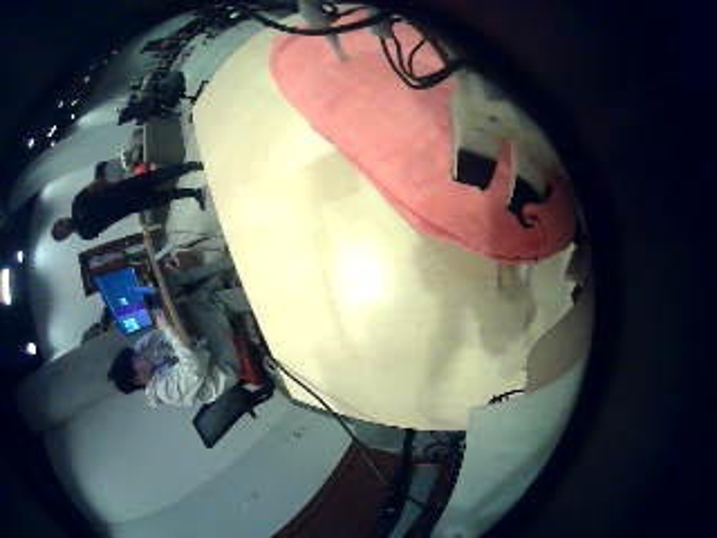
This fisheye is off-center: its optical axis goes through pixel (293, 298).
I'd like the distance from the camera to the point at (x=252, y=404). Use metres. Number only.
=> 0.975
What depth does the camera see the point at (x=175, y=214) at? Use metres. Number only.
=> 2.448
How far does the camera sit from the point at (x=426, y=198)? Use metres. Number only.
=> 0.079
From this vantage point, how far off is the point at (x=301, y=189)? Use metres. Number only.
=> 0.165
Which of the point at (x=196, y=187) and the point at (x=348, y=382) is at the front, depth-wise?
=> point at (x=348, y=382)
How long would a straight line from the point at (x=196, y=187) to the point at (x=175, y=214) be? Use metres. Number only.
=> 1.151
